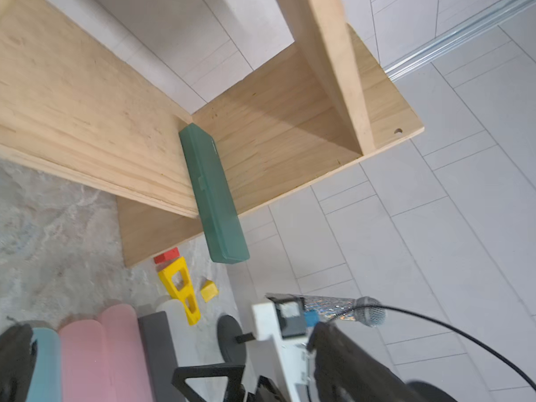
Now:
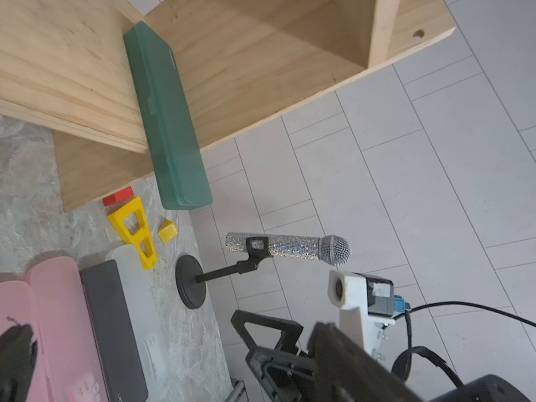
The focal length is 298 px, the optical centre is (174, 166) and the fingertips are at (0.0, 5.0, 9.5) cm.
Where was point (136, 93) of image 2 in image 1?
[189, 174]
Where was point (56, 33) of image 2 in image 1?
[141, 140]
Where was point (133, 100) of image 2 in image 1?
[187, 179]
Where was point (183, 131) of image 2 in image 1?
[225, 201]
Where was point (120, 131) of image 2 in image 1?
[179, 202]
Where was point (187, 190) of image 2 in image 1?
[230, 247]
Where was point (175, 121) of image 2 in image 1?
[219, 193]
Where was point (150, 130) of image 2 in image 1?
[200, 201]
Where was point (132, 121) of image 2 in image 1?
[187, 195]
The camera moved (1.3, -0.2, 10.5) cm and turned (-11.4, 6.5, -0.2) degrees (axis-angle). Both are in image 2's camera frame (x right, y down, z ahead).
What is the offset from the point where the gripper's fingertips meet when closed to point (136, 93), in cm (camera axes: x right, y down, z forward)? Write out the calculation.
In image 1: (189, 174)
Lens distortion: small, but non-square pixels can throw off triangulation
Depth ≈ 30.6 cm
Right of the camera ≈ -3.9 cm
Down from the camera ≈ -7.0 cm
Offset = (right, down, depth) - fingertips = (-3.9, -7.0, 30.6) - (0.0, 5.0, 9.5) = (-3.9, -12.0, 21.1) cm
Would closing now pinch that exact spot? no
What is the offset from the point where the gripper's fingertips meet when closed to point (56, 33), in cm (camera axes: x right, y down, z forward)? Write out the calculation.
In image 1: (141, 140)
Lens distortion: small
Corrected for the turn = (141, 140) rotated by (11.4, -6.5, 0.2) degrees = (104, 77)
Shift in x = 104 - 56 = 48 px
Pixels from centre = 104 - 174 = -70 px
Depth = (focal length * move right - pixels from centre * move ahead) / shift = (298 * 1.3 - (-70) * 10.5) / 48 = (387.4 - (-735)) / 48 = 1122.4 / 48 = 23.4 cm
Right of the camera ≈ -9.3 cm
Down from the camera ≈ -9.7 cm
Offset = (right, down, depth) - fingertips = (-9.3, -9.7, 23.4) - (0.0, 5.0, 9.5) = (-9.3, -14.7, 13.9) cm
Would closing now pinch that exact spot? no
